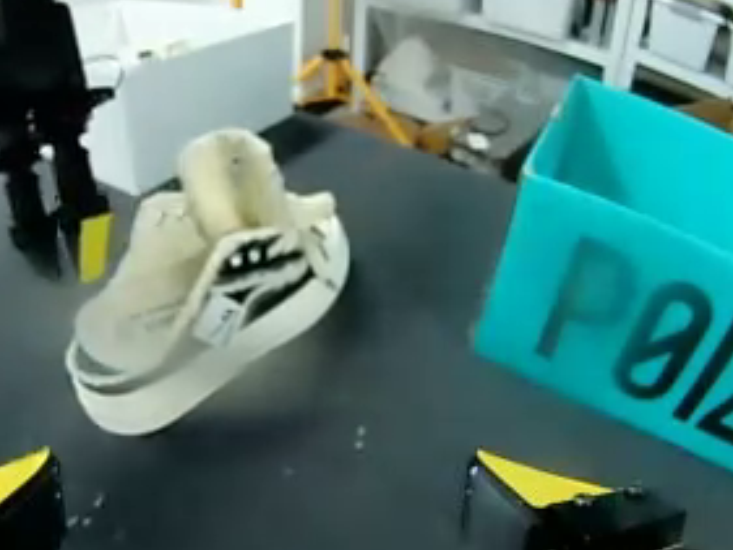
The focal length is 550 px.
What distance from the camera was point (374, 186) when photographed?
0.613 meters

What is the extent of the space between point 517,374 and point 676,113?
33.3 cm

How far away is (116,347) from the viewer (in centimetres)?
31.8

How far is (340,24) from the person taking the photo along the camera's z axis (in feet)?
7.707

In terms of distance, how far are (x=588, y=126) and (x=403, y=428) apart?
15.42 inches

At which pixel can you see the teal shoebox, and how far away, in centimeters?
(713, 332), 30.7 centimeters

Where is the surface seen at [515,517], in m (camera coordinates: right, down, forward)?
(0.029, 0.044, 0.093)

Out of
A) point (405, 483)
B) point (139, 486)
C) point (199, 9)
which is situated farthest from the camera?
point (199, 9)

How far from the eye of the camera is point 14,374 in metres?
0.344

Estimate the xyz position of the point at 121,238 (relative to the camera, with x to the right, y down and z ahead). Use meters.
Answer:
(-0.233, -0.035, 0.491)

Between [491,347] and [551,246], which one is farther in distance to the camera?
[491,347]

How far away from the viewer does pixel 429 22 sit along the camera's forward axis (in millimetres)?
2389

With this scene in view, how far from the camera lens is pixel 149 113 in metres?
0.518

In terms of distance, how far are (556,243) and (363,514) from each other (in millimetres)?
204

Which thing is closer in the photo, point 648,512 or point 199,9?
point 648,512

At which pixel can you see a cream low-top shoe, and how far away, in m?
(199, 295), 0.330 m

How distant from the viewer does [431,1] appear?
2.170m

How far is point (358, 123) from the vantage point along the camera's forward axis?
93.35 inches

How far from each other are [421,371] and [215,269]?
168mm
